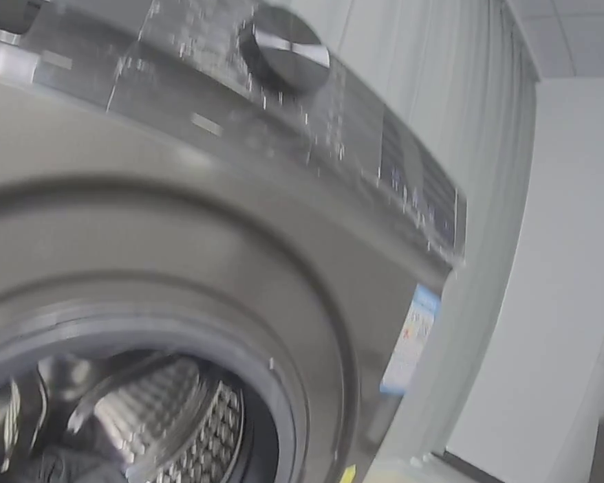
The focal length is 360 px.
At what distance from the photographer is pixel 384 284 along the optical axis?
0.324m

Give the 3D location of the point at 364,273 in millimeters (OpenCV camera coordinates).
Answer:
(52, 25, 302)

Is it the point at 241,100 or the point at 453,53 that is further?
the point at 453,53

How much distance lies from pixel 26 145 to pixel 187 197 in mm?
89

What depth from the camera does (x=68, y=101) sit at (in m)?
0.144

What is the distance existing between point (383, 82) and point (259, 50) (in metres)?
1.128

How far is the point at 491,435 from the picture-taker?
2.023 m

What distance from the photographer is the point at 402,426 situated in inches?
65.19

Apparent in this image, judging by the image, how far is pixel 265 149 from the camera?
221mm

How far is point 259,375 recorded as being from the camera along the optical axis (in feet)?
0.791

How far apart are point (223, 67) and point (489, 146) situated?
2035mm

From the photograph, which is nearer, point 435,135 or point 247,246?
point 247,246

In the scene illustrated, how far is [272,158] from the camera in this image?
0.739ft

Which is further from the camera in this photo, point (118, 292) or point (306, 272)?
point (306, 272)

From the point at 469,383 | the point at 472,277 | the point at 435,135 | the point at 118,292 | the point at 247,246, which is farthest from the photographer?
the point at 469,383

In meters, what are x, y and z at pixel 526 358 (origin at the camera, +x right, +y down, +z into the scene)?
(1.466, 0.643, 2.104)

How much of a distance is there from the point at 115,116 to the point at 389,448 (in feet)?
6.210

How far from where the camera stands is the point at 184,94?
0.183 m

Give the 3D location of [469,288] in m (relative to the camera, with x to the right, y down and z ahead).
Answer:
(0.891, 0.212, 1.880)

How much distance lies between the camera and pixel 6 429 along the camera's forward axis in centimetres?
31.3

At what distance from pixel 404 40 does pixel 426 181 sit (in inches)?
46.47

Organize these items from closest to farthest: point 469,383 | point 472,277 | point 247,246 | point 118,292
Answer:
point 118,292 < point 247,246 < point 472,277 < point 469,383
